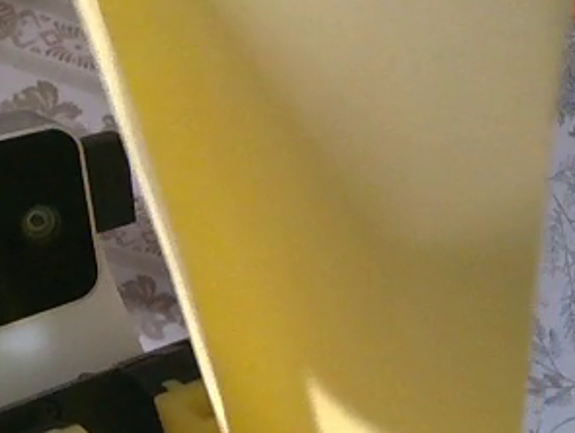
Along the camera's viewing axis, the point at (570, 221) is 0.413 m out.
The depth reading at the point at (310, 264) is 0.098 m.
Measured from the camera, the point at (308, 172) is 0.094 m away.
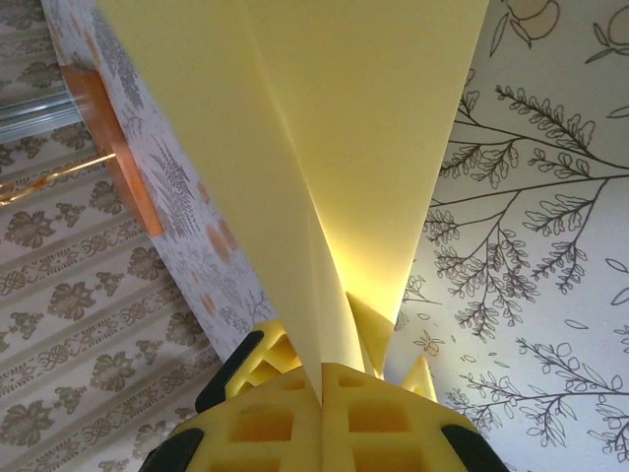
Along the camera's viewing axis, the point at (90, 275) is 0.675 m out.
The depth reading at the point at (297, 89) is 0.110 m.
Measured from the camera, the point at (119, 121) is 0.439 m away.
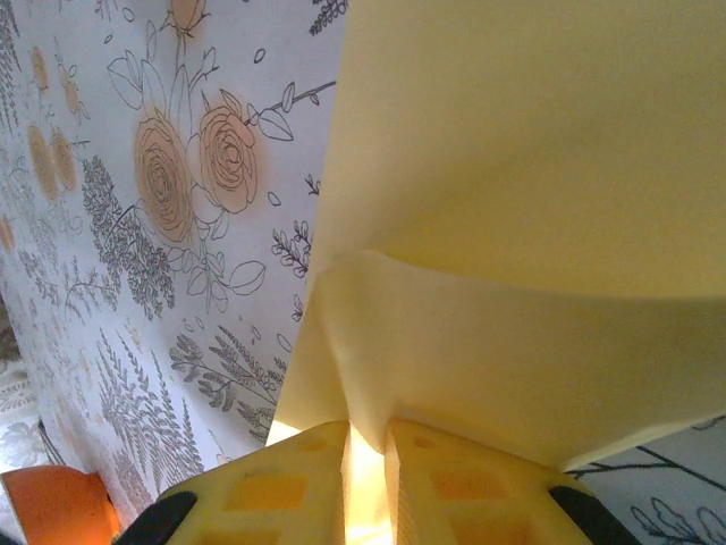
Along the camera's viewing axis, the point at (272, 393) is 0.125 m out.
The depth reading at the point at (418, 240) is 0.073 m.
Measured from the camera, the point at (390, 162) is 0.074 m away.
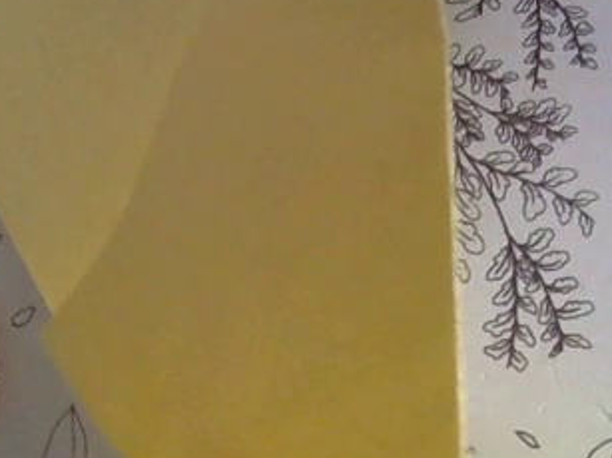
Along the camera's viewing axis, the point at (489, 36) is 0.120 m out.
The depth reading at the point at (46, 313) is 0.130 m.
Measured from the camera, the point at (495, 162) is 0.114 m away.
